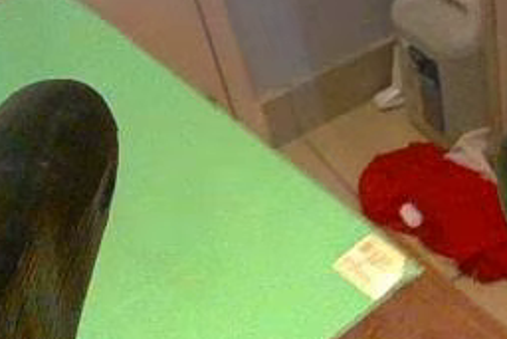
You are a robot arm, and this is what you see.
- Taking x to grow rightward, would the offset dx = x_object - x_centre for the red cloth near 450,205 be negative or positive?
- Positive.
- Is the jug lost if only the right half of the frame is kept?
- No.
